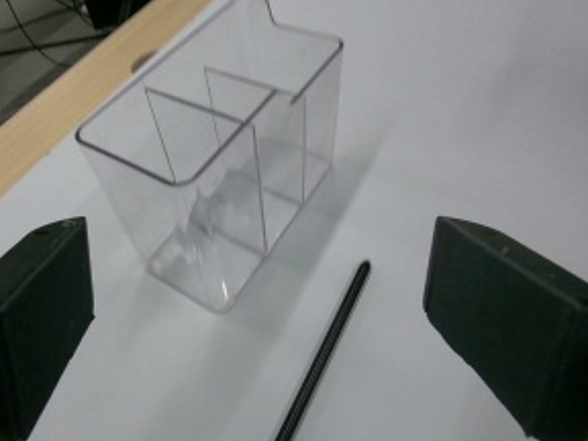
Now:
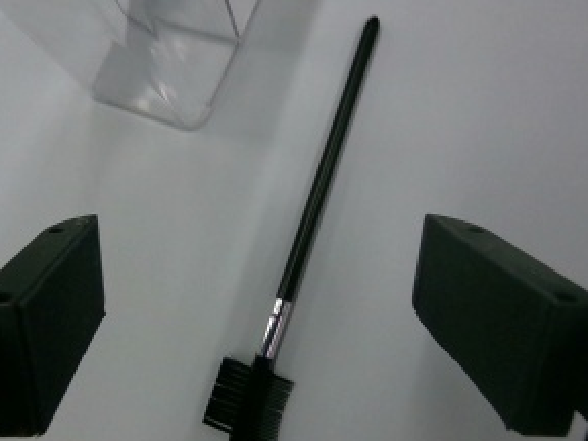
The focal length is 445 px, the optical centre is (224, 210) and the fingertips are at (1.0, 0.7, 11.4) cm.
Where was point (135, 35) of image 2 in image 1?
[192, 231]
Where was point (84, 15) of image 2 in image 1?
[159, 205]
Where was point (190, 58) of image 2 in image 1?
[229, 258]
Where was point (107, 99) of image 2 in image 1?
[156, 273]
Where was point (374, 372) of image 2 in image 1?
out of view
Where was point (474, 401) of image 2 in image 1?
out of view
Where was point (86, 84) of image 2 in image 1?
[144, 258]
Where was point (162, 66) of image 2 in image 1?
[206, 258]
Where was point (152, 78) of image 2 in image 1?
[196, 265]
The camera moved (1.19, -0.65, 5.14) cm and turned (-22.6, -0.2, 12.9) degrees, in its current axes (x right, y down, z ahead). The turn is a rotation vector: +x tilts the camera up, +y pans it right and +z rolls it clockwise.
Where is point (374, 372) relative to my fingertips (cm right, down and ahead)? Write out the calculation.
Same point in image 1: out of view, so can't triangulate
Depth by eye: about 14.5 cm
Right of the camera = (x - centre x) * depth / focal length = (374 - 224) * 14.5 / 445 = 4.9 cm
Down from the camera = (y - centre y) * depth / focal length = (372 - 210) * 14.5 / 445 = 5.3 cm
From the fingertips = (right, down, depth) - fingertips = (4.9, 5.3, 14.5) - (1.0, 0.7, 11.4) = (3.9, 4.6, 3.1) cm
If I closed now, would that point be between the fingertips? no
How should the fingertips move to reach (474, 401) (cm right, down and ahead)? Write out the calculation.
Same point in image 1: out of view, so can't triangulate
Depth by eye: about 13.6 cm
Right of the camera = (x - centre x) * depth / focal length = (474 - 224) * 13.6 / 445 = 7.6 cm
Down from the camera = (y - centre y) * depth / focal length = (401 - 210) * 13.6 / 445 = 5.8 cm
From the fingertips = (right, down, depth) - fingertips = (7.6, 5.8, 13.6) - (1.0, 0.7, 11.4) = (6.6, 5.1, 2.2) cm
If I closed now, would that point be between the fingertips? no
